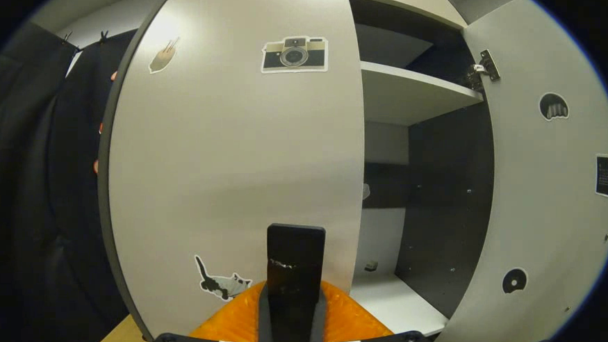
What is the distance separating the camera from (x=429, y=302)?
0.314m

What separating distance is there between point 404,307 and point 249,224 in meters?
0.377

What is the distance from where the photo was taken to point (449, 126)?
0.344 metres

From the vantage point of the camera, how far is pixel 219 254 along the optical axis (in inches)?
6.04

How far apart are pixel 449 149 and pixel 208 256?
414 mm

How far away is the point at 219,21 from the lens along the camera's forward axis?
0.173m

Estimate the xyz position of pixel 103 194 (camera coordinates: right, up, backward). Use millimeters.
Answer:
(-222, -27, -172)

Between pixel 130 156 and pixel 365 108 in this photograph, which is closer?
pixel 130 156

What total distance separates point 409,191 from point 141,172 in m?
0.503

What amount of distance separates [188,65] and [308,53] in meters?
0.116

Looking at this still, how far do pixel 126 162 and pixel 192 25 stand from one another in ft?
0.612

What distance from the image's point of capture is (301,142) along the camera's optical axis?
158 mm

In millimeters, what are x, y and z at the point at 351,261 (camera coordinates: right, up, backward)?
(36, -75, -149)

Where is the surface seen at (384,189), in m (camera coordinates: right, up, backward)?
(0.183, -0.046, -0.478)

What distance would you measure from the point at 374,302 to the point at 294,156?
38.6 cm

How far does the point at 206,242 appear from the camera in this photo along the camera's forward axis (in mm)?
155

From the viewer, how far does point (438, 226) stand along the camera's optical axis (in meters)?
0.359

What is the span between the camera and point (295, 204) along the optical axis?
15.4cm

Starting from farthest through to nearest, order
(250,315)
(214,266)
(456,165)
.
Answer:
(456,165), (214,266), (250,315)

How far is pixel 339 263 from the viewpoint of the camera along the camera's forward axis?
0.488 feet

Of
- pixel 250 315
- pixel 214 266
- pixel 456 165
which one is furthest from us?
pixel 456 165

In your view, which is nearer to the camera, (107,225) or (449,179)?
(107,225)

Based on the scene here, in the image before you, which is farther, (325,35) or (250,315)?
(325,35)
